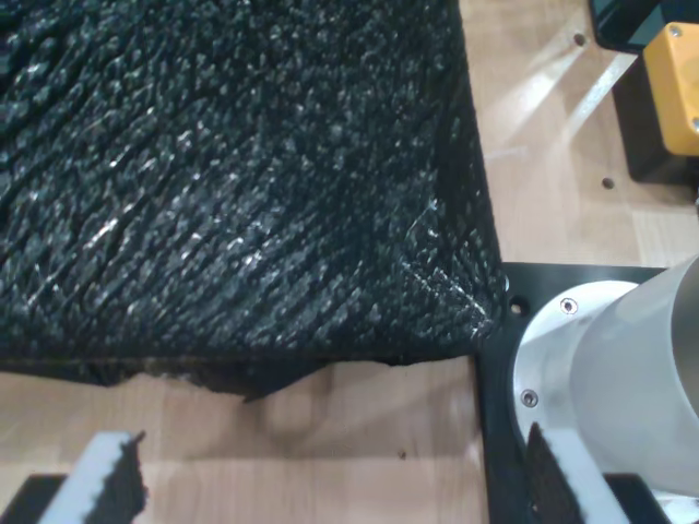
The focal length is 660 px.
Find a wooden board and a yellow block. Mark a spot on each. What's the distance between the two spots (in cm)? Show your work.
Wooden board: pixel (363, 442), depth ≈ 32.1 cm
Yellow block: pixel (671, 57), depth ≈ 34.9 cm
Difference across the image ≈ 25.1 cm
Depth difference = 34.9 - 32.1 = 2.8 cm
Total distance = √(difference across the image² + depth difference²) = √(25.1² + 2.8²) = 25.3 cm
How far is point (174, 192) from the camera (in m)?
0.238
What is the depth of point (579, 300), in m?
0.343
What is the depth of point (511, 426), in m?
0.323
